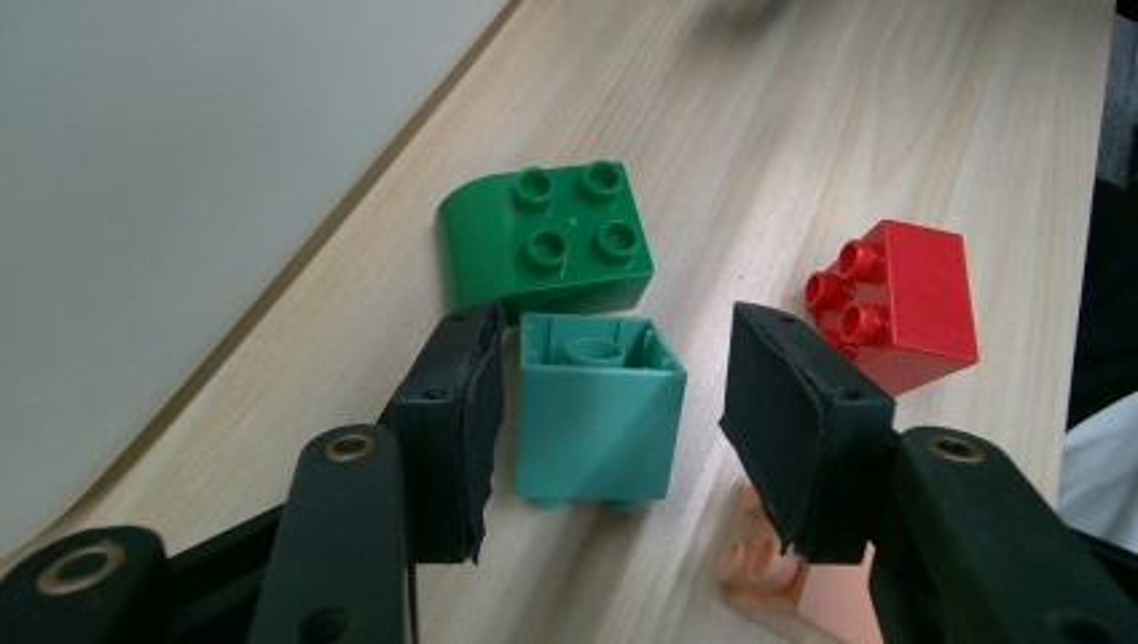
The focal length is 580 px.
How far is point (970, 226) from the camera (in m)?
0.172
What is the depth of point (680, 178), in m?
0.167
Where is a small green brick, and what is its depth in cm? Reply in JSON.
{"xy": [543, 242], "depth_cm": 13.1}
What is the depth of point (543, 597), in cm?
12.0
